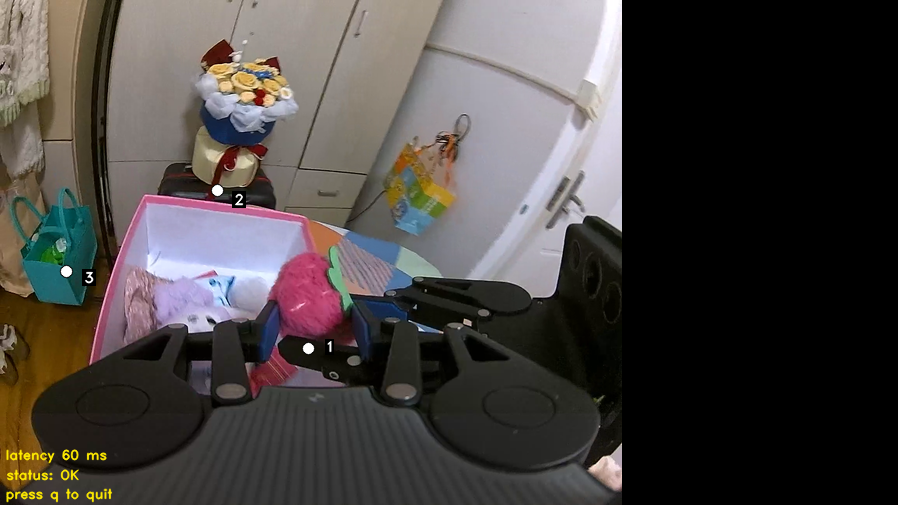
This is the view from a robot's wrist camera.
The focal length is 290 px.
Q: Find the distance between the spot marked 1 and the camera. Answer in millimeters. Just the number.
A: 130
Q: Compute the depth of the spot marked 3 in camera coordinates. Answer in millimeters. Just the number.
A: 590
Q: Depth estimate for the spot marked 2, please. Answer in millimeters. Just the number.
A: 772
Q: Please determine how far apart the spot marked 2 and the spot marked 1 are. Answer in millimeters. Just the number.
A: 721
